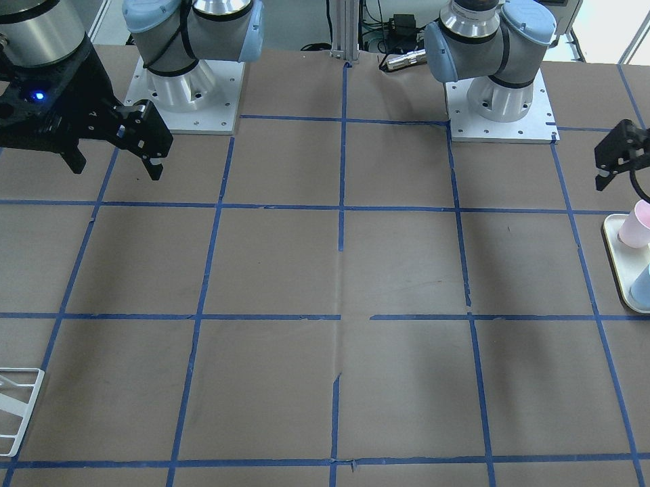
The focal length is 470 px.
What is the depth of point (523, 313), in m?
0.87
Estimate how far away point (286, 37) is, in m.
2.27
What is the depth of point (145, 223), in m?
0.93
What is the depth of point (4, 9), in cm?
35.4
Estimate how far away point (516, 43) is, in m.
0.93
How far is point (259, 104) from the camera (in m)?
1.10
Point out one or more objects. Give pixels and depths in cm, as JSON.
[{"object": "aluminium frame post", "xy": [345, 46], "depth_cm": 116.0}, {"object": "black power adapter", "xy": [404, 23], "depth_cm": 225.9}]
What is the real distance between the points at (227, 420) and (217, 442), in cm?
3.6
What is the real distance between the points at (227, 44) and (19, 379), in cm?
69.4
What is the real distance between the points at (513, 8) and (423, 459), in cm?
85.2
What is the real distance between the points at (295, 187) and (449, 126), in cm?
38.3
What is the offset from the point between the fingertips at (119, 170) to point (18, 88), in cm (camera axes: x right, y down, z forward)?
1.0, -4.0, -17.0
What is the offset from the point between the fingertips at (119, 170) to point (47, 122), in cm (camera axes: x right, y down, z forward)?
3.5, -1.2, -17.2
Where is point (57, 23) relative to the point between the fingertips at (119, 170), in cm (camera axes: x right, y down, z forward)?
4.5, -9.3, -17.4
